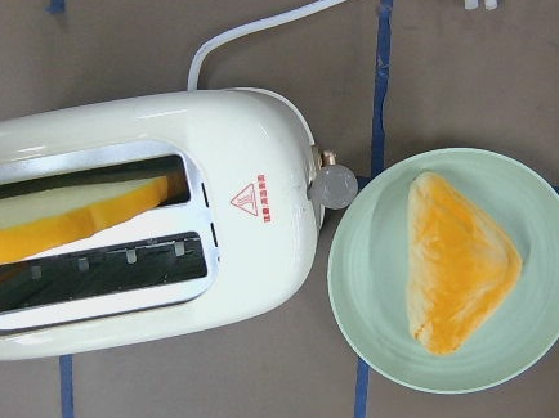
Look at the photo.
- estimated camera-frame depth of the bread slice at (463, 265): 43.7 cm
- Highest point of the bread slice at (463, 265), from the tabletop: 4.9 cm
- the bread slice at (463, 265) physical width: 8.6 cm
